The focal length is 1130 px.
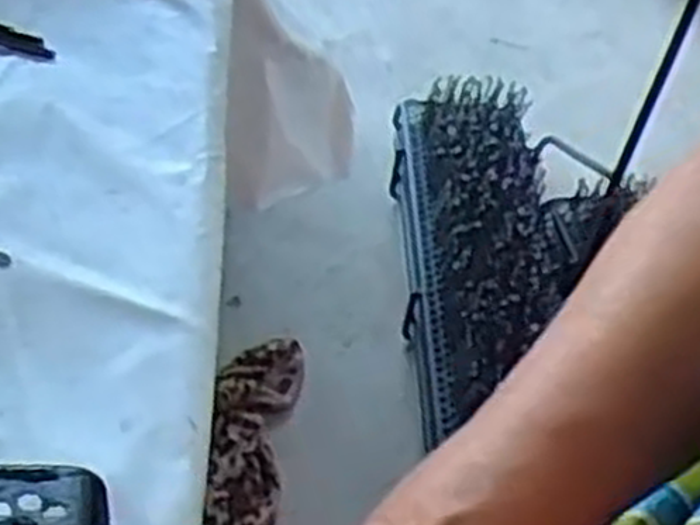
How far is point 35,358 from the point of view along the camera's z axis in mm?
508

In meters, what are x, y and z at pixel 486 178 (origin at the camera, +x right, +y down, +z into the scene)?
(0.147, -0.091, 1.243)

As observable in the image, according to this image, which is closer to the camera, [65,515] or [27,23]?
[65,515]

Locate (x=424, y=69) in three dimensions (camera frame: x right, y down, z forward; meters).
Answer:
(0.102, -0.267, 1.586)

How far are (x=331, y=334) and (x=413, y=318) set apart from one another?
100mm

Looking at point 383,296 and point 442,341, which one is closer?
point 442,341

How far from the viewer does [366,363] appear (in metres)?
1.215

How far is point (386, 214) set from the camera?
134.3 centimetres

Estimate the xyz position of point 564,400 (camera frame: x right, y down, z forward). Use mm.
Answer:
(56, 36, 300)

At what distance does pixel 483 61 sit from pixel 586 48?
14.0 centimetres

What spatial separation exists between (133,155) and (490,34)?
110.9cm

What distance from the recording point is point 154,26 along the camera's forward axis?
26.81 inches

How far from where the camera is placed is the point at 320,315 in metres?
1.249

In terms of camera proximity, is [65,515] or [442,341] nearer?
[65,515]

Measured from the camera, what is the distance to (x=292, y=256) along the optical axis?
1286mm

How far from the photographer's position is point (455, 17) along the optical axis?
163.4cm

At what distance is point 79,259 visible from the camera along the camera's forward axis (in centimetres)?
55.0

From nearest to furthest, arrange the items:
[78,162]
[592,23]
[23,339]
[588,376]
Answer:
[588,376] < [23,339] < [78,162] < [592,23]

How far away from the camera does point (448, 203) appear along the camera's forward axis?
121.3 centimetres

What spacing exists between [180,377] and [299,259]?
0.786 meters

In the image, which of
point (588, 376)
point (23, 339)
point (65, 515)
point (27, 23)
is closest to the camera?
point (588, 376)

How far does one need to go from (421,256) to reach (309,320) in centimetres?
14.5

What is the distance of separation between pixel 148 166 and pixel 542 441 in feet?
1.176
